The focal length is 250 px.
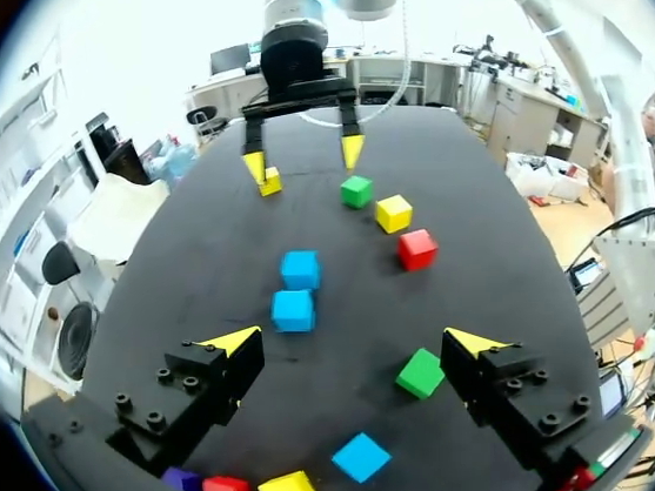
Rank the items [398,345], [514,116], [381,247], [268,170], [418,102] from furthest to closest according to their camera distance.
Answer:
[418,102] > [514,116] > [268,170] > [381,247] > [398,345]

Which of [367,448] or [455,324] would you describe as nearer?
[367,448]

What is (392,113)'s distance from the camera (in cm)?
58.4

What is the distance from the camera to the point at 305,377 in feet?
0.67

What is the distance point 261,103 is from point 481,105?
2411mm

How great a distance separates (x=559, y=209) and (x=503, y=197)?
5.941 ft

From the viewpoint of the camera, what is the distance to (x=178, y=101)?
2.04 m

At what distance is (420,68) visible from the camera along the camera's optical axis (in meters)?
2.03

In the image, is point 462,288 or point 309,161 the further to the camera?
point 309,161

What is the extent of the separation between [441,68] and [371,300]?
2972 mm

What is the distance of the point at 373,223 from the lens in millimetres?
319

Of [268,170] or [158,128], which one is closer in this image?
[268,170]

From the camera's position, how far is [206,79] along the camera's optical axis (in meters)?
2.34

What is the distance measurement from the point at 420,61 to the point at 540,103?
1.23 meters

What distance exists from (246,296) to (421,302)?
191 mm

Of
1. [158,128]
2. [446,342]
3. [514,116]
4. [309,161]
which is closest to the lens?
[446,342]

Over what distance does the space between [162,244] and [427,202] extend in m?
0.42

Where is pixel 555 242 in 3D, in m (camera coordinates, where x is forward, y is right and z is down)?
(1.106, 1.480, -0.012)

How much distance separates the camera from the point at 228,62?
7.447 feet

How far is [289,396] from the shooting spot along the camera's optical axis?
0.19 m

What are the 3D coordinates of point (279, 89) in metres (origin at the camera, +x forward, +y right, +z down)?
(0.239, -0.059, -0.177)

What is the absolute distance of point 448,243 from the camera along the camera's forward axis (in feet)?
0.93

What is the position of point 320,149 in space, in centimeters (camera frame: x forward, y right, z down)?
(47.0, -1.7, -19.1)
